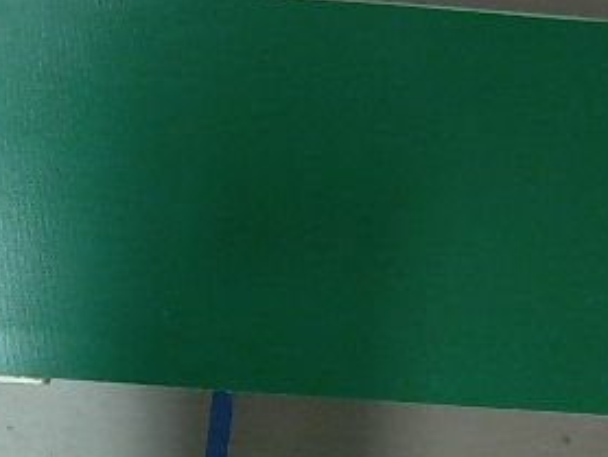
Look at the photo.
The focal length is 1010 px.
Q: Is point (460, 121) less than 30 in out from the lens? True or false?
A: true
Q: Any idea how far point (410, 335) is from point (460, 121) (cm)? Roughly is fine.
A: 8
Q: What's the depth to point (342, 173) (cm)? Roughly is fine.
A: 38
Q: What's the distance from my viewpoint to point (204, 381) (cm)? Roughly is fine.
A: 38
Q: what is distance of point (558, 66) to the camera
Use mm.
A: 392
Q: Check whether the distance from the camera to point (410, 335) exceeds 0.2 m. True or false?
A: true
